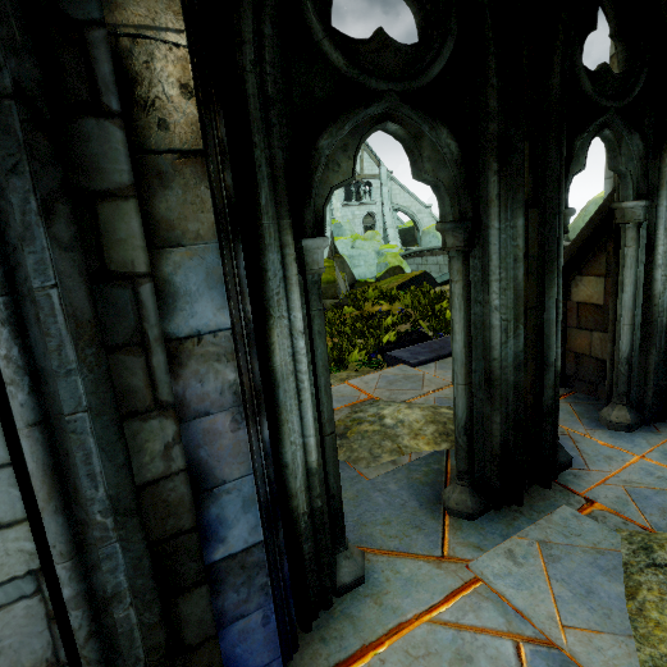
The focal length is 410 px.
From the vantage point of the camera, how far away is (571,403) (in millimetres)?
4897

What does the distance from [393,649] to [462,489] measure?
1253 millimetres

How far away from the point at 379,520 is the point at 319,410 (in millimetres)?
1368

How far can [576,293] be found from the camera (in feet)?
16.0

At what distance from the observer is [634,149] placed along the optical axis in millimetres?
3569

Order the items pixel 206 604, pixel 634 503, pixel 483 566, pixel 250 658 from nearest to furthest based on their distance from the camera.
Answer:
pixel 206 604, pixel 250 658, pixel 483 566, pixel 634 503

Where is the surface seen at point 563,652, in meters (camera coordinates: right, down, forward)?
(1.19, 1.64, 2.25)

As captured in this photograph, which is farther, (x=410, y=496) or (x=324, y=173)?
(x=410, y=496)

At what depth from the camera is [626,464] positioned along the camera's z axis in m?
3.76

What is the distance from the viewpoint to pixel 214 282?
5.22 ft

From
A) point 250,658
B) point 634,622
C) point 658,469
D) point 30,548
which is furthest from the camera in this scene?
point 658,469

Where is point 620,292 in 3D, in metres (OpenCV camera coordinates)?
(2.76, -0.41, 4.04)

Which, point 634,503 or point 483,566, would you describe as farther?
point 634,503

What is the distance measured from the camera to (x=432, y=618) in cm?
248

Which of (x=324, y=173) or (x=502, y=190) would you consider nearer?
(x=324, y=173)

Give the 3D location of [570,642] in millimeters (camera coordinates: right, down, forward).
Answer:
(1245, 1619, 2297)

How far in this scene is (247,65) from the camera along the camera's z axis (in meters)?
1.74

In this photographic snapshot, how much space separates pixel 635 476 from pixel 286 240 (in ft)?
11.7

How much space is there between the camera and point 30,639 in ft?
5.16

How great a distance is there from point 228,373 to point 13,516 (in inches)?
35.2

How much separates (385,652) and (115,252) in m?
2.43

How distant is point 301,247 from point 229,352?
733 mm

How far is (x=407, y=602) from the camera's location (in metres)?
2.59
